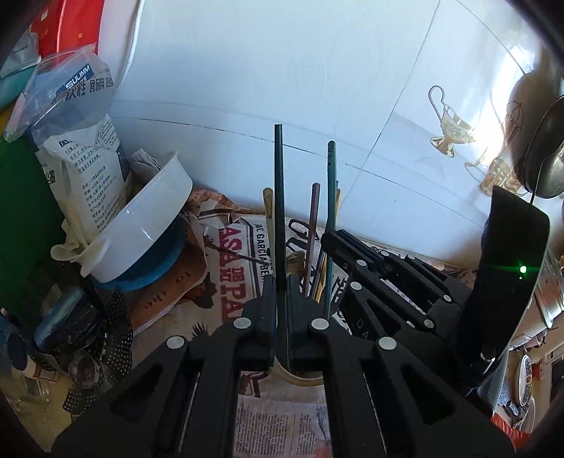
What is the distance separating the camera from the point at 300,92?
0.21 m

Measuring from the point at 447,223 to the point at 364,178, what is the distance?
0.675 feet

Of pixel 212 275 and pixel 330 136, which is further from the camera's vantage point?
pixel 212 275

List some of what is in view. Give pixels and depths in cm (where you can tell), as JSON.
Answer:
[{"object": "dark pan", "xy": [546, 151]}, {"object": "thin black utensil handle", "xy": [279, 197], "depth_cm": 14.0}, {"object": "cup", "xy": [306, 380], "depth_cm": 16.6}]

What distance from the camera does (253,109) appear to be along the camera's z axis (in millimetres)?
233

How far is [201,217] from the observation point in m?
0.31

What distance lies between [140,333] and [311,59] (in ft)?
1.29

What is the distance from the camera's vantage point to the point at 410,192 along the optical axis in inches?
11.48

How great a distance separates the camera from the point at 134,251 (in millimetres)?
165

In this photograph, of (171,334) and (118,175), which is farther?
(171,334)

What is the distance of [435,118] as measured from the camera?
20.0 centimetres

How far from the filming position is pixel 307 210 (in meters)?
0.34

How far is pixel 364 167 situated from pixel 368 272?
19.3 centimetres

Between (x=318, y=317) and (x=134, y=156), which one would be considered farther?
(x=134, y=156)

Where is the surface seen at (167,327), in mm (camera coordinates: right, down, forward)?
(-155, 135, 240)

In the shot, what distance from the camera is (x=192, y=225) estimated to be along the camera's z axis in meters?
0.26

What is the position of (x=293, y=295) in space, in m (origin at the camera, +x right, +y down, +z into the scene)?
(0.005, 0.031, 0.096)

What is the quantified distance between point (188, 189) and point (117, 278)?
0.15 metres
